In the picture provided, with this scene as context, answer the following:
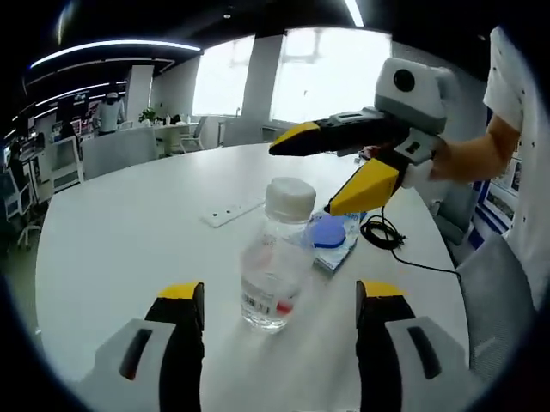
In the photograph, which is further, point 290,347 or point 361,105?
point 361,105

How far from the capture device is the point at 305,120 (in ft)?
8.31

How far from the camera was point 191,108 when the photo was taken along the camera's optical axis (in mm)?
3713

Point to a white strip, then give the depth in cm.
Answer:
(232, 210), 41.5 cm

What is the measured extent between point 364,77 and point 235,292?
2.79 meters

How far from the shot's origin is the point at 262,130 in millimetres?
2278

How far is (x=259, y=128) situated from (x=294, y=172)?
155.1cm

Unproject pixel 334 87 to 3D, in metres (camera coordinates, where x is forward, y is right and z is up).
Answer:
(2.126, 0.791, 1.685)

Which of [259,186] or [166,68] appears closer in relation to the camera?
[259,186]

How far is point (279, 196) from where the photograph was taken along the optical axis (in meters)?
0.11

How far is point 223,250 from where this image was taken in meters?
0.29

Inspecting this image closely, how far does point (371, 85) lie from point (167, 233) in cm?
272.9

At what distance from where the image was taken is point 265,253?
0.12 m

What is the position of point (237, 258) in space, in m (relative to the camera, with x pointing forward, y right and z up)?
(0.284, -0.070, -0.090)

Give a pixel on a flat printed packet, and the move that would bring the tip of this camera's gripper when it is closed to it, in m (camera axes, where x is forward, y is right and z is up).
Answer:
(339, 250), offset (0.203, 0.118, -0.039)

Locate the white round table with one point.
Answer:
(120, 250)

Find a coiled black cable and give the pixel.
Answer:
(381, 232)

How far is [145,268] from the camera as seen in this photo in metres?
0.21

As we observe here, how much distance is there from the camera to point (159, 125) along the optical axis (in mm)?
2439

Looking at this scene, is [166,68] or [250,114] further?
[166,68]

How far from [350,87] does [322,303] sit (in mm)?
2696

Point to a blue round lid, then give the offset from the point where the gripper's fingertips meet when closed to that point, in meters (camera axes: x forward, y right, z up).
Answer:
(326, 232), offset (0.246, 0.102, -0.009)
